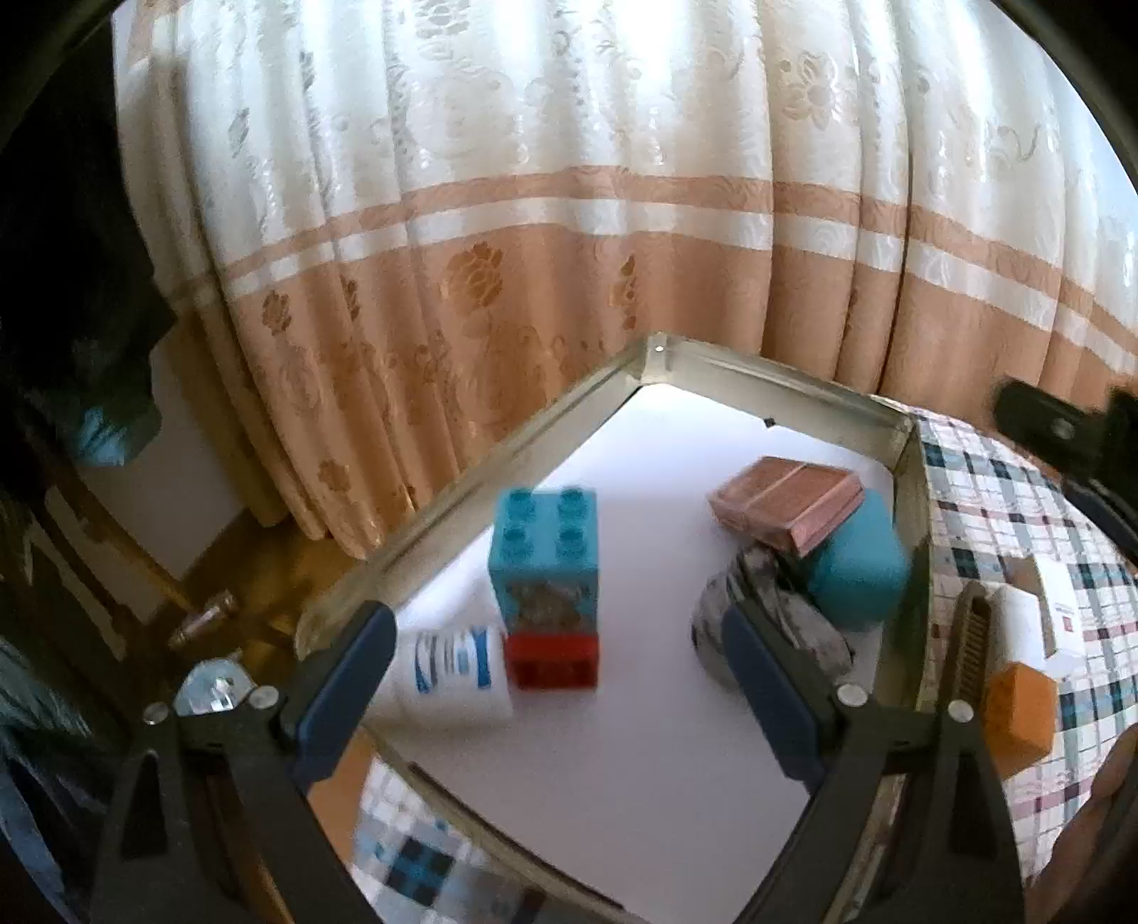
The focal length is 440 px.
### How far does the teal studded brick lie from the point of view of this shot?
12.3 cm.

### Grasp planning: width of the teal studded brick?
3.1 cm.

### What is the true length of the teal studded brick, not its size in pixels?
4.6 cm.

